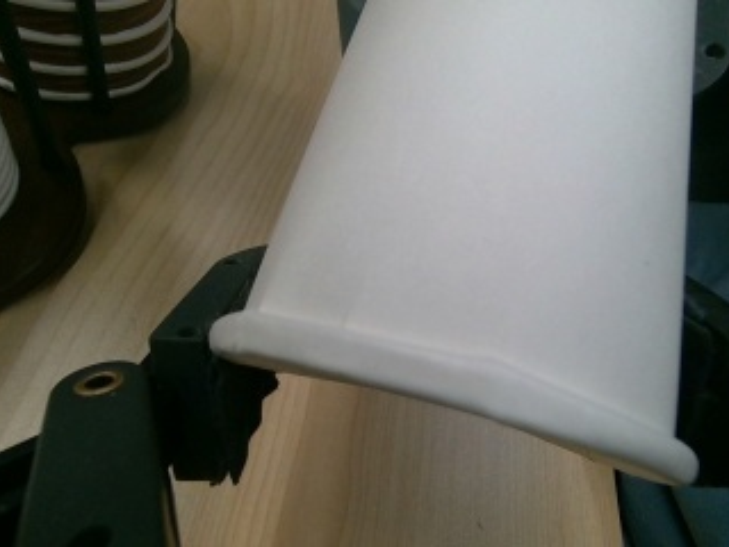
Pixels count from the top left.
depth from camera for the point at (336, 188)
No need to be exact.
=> Approximately 7 cm
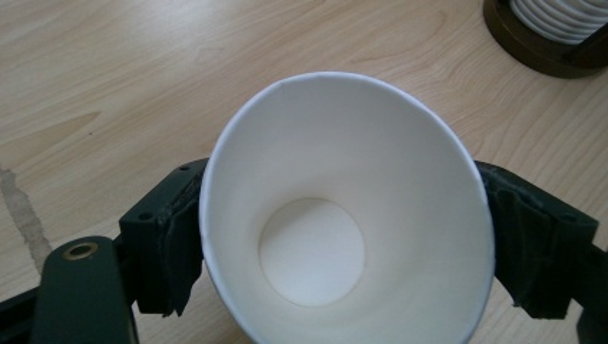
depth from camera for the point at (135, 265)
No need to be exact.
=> Approximately 7 cm
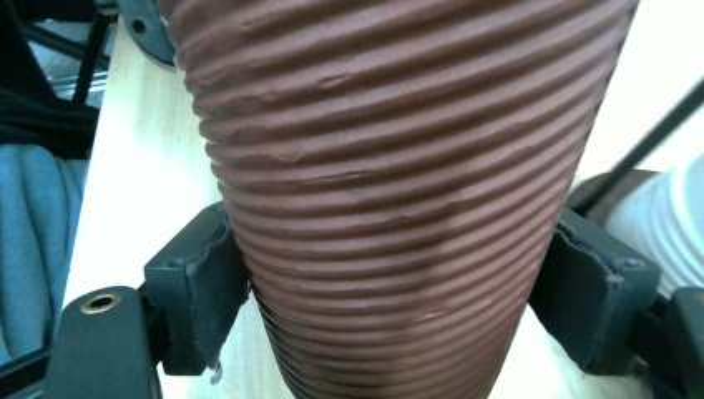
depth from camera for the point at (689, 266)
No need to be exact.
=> Approximately 13 cm
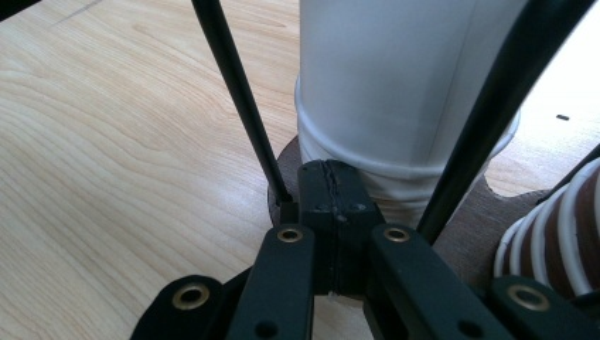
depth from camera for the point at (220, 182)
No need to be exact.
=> Approximately 18 cm
